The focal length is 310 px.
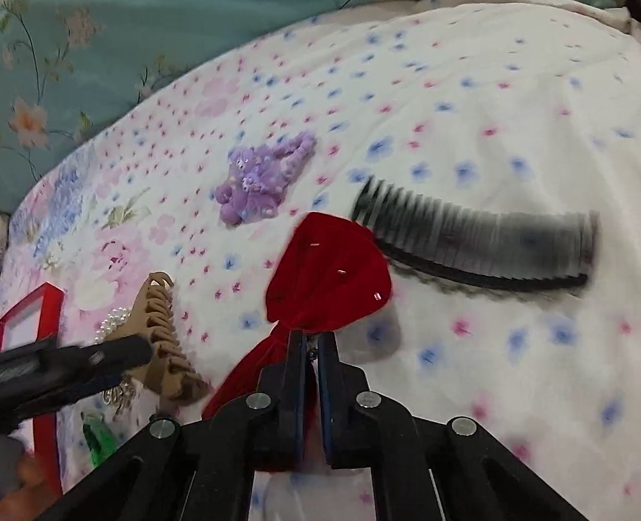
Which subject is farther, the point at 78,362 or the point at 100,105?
the point at 100,105

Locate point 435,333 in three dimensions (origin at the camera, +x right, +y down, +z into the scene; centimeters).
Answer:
(5.3, 3.3, 13.4)

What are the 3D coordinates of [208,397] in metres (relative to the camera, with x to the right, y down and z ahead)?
(-0.066, 0.082, 0.165)

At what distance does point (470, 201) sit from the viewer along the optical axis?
15.7 centimetres

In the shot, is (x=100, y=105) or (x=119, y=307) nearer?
(x=119, y=307)

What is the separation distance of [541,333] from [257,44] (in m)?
0.405

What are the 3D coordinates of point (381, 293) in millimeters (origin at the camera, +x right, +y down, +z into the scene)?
(26, 14, 132)

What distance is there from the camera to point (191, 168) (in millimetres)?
299

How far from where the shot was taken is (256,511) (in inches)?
4.56

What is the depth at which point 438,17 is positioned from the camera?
264 mm

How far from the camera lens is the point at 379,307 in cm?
13.1

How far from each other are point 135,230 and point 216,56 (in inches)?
9.82

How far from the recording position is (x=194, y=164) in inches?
11.81

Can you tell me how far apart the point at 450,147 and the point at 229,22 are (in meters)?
0.322

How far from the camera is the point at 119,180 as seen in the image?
1.094ft

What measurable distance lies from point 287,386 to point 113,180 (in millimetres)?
391

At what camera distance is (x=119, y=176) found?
33.6 cm

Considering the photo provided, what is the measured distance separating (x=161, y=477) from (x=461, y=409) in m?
0.114

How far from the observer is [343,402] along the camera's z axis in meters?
0.079

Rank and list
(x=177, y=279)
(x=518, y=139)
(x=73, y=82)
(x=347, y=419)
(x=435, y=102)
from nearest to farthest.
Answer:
(x=347, y=419)
(x=518, y=139)
(x=435, y=102)
(x=177, y=279)
(x=73, y=82)

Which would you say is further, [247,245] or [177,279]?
[177,279]

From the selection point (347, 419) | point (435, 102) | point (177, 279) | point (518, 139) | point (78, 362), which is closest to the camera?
point (347, 419)

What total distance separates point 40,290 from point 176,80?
0.325 meters
